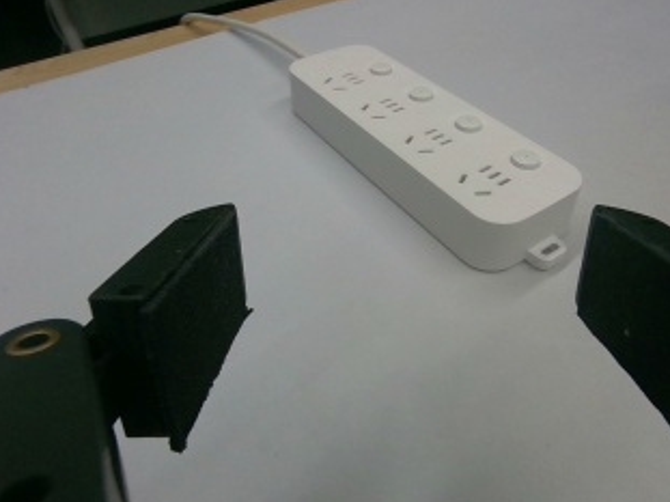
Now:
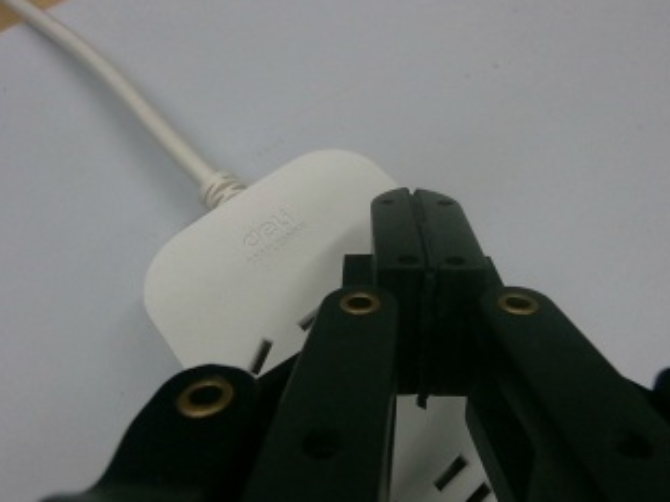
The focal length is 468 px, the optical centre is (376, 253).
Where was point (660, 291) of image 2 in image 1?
[494, 113]
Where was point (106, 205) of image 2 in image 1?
[263, 81]
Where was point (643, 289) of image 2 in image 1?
[487, 112]
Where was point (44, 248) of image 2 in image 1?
[237, 90]
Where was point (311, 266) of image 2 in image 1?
[347, 68]
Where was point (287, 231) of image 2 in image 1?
[340, 61]
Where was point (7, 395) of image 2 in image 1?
[225, 121]
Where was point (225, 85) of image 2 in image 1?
[315, 53]
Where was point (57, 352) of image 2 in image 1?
[243, 113]
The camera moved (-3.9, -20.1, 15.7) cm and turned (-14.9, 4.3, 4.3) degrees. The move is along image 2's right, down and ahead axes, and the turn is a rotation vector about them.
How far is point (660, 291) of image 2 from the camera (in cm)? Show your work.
In image 1: (494, 113)
Lens distortion: small
Corrected for the turn = (494, 113) rotated by (14.9, -4.3, -4.3) degrees = (453, -39)
Shift in y = -39 − 291 = -330 px
Pixels from centre = -39 − 253 = -292 px
Depth = (focal length × move down − pixels from centre × move ahead) ÷ shift = (468 × (-20.1) − (-292) × 15.7) ÷ (-330) = (-9406.8 − (-4584.4)) ÷ (-330) = -4822.4 ÷ (-330) = 14.6 cm
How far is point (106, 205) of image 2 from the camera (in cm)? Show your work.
In image 1: (263, 81)
Lens distortion: small
Corrected for the turn = (263, 81) rotated by (14.9, -4.3, -4.3) degrees = (185, -70)
Shift in y = -70 − 205 = -275 px
Pixels from centre = -70 − 253 = -323 px
Depth = (focal length × move down − pixels from centre × move ahead) ÷ shift = (468 × (-20.1) − (-323) × 15.7) ÷ (-275) = (-9406.8 − (-5071.1)) ÷ (-275) = -4335.7 ÷ (-275) = 15.8 cm
